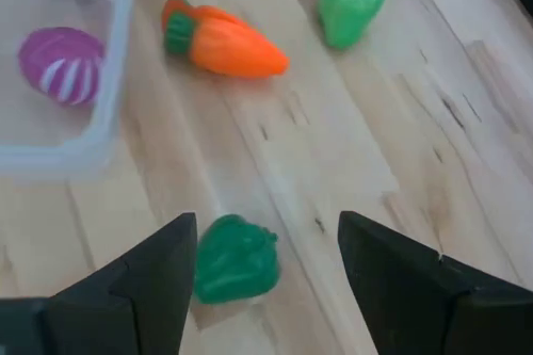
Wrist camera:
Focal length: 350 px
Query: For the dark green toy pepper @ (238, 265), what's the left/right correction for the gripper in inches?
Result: Left: 0.4in.
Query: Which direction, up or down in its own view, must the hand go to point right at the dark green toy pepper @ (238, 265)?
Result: Down.
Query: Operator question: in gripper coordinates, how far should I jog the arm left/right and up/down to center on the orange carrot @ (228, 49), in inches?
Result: Left: 0.6in and up: 1.9in.
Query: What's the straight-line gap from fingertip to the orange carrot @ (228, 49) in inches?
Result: 6.4in.
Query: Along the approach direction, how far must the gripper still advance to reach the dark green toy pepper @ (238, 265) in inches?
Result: 2.3in.
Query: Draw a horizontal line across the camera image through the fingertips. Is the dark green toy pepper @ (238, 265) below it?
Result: Yes.
